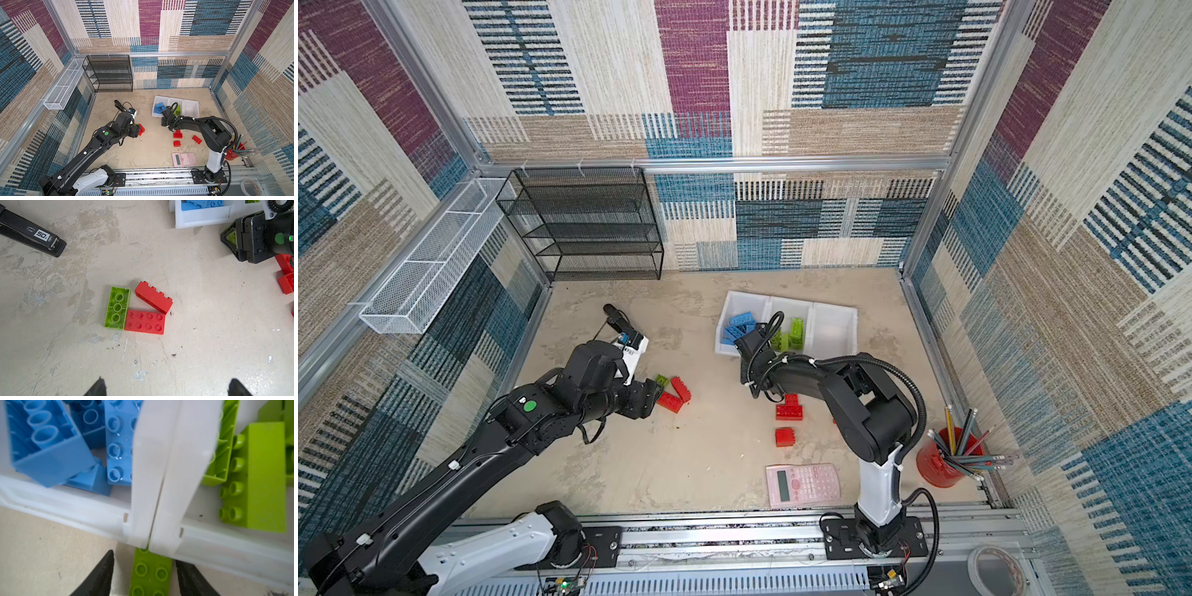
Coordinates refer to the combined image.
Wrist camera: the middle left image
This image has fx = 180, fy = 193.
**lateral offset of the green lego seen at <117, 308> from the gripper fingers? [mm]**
left: 79

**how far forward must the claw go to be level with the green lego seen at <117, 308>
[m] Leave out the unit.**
0.186

